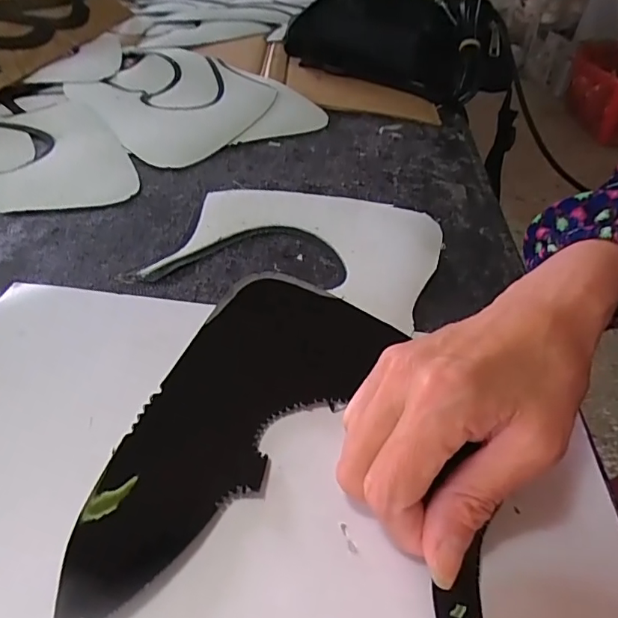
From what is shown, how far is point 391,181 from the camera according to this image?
0.42 m

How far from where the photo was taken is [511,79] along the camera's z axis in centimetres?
62.5

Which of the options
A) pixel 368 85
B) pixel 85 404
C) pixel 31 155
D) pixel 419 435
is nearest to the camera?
pixel 419 435

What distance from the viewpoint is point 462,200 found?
1.349ft

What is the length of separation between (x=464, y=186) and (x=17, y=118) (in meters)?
0.40

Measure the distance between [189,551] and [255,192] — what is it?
26.4cm

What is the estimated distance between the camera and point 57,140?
427 millimetres

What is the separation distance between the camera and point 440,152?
477mm

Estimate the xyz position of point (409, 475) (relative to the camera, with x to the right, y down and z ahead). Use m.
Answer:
(0.035, 0.058, 0.176)

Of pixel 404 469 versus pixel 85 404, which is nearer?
pixel 404 469

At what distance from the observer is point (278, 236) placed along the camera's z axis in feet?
1.14

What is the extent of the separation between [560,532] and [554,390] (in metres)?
0.07

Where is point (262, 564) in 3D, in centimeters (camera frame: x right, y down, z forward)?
(-1.7, 9.7, 19.1)

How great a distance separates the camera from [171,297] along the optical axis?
11.60 inches

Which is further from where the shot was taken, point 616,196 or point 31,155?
point 31,155

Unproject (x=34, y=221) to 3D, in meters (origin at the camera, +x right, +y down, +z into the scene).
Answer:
(-0.186, -0.060, 0.342)

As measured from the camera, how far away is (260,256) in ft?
1.08

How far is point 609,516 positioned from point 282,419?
0.484 ft

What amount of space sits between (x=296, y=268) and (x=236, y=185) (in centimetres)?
10.7

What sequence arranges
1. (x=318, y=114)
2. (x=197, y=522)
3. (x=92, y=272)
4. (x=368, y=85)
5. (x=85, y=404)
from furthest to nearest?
1. (x=368, y=85)
2. (x=318, y=114)
3. (x=92, y=272)
4. (x=85, y=404)
5. (x=197, y=522)

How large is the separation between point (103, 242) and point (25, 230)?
5.4 centimetres

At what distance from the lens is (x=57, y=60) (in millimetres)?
560

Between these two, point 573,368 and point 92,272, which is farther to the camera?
point 92,272
